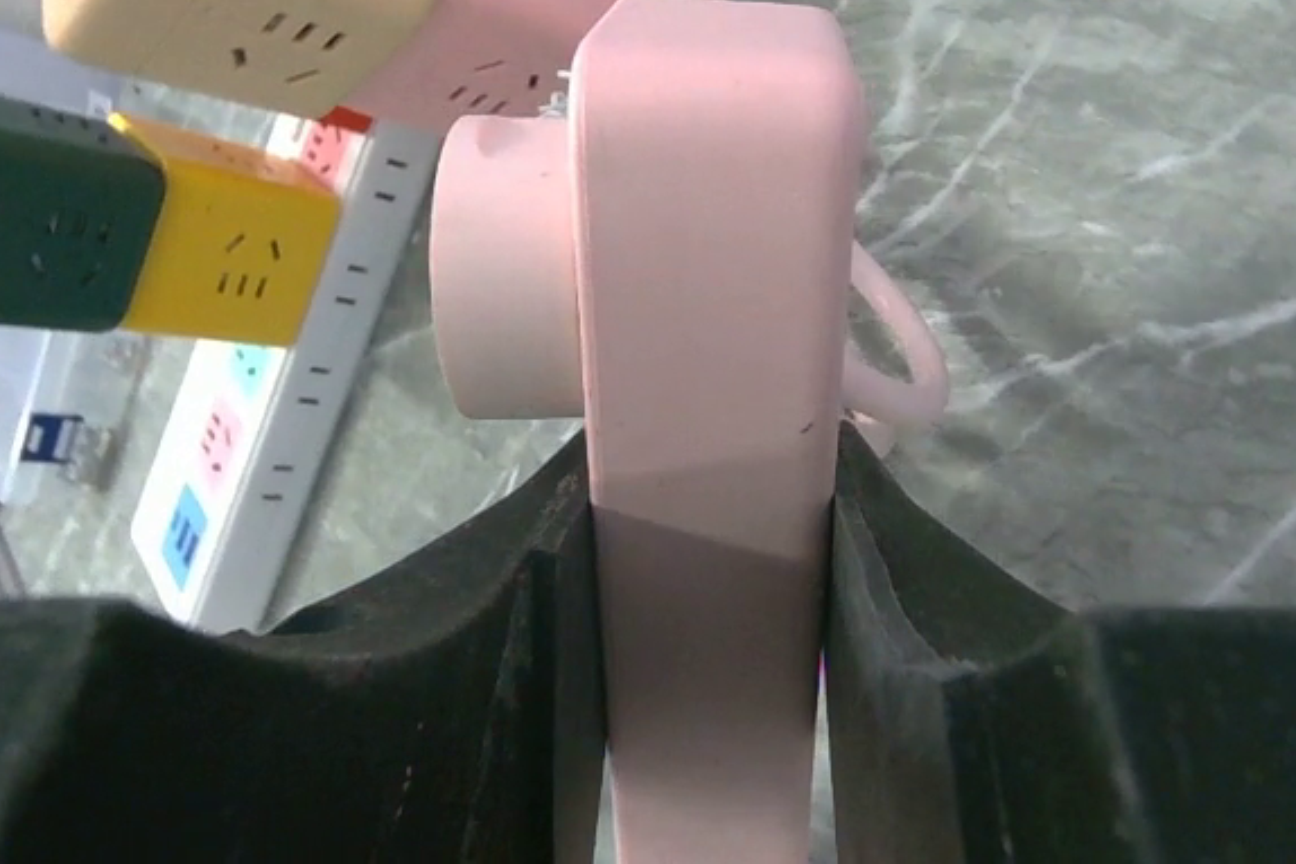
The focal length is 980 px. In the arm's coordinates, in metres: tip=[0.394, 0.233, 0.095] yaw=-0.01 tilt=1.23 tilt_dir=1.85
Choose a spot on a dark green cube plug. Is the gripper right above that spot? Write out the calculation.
Dark green cube plug: pixel (10, 197)
Where the gripper would land: (725, 441)
Offset right in the image ≈ -0.215 m
Offset up in the image ≈ 0.078 m
Image right, in the arm's axes = (cos(yaw), sin(yaw)) = (cos(-0.01), sin(-0.01)) = (1.000, -0.010)
Image up, in the arm's axes = (-sin(yaw), cos(yaw)) = (0.010, 1.000)
Move = offset right × image right + offset up × image up = -0.215 × (1.000, -0.010) + 0.078 × (0.010, 1.000) = (-0.214, 0.080) m
Target = tip + move = (0.394, 0.233) + (-0.214, 0.080) = (0.180, 0.313) m
Length of the move = √((-0.214)² + 0.080²) = 0.228 m
Lined up (within 0.02 m)? 0.228 ≥ 0.02, so no
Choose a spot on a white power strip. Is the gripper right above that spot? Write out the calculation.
White power strip: pixel (263, 395)
Where the gripper would land: (725, 441)
Offset right in the image ≈ -0.271 m
Offset up in the image ≈ 0.043 m
Image right, in the arm's axes = (cos(yaw), sin(yaw)) = (cos(-0.01), sin(-0.01)) = (1.000, -0.010)
Image up, in the arm's axes = (-sin(yaw), cos(yaw)) = (0.010, 1.000)
Move = offset right × image right + offset up × image up = -0.271 × (1.000, -0.010) + 0.043 × (0.010, 1.000) = (-0.271, 0.046) m
Target = tip + move = (0.394, 0.233) + (-0.271, 0.046) = (0.123, 0.279) m
Length of the move = √((-0.271)² + 0.046²) = 0.275 m
Lined up (within 0.02 m)? 0.275 ≥ 0.02, so no
